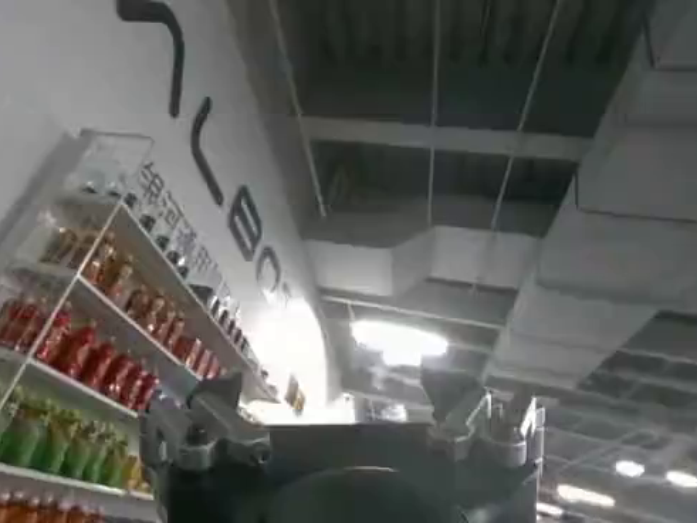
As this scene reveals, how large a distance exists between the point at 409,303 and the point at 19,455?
5.32 m

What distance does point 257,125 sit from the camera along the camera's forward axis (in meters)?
3.75

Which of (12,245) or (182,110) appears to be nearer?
(12,245)

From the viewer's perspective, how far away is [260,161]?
3.93 meters

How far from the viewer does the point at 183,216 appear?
2845mm

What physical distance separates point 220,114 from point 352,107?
1.51 m

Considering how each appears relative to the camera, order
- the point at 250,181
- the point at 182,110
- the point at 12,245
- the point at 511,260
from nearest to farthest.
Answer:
the point at 12,245 → the point at 182,110 → the point at 250,181 → the point at 511,260

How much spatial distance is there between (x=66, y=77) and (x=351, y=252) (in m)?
3.73

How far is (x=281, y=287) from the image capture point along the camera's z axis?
491.5cm

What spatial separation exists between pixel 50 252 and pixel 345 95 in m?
3.22

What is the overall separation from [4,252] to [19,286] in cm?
13.6

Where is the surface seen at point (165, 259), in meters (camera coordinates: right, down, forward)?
(-0.810, -0.010, 2.021)

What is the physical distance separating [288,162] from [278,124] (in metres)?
0.48

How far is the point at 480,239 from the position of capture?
525.1cm

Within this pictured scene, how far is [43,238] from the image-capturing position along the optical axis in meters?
1.74

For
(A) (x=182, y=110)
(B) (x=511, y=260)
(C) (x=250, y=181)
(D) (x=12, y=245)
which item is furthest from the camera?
(B) (x=511, y=260)

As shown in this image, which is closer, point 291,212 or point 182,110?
point 182,110

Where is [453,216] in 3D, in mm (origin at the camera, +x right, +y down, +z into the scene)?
(1136, -487, 5253)

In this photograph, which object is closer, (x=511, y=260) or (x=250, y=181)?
(x=250, y=181)

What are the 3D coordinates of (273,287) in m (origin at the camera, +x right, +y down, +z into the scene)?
(-0.760, 0.263, 4.665)

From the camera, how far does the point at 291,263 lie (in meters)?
5.12

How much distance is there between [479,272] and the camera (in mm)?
5764

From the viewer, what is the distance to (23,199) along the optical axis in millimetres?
1702
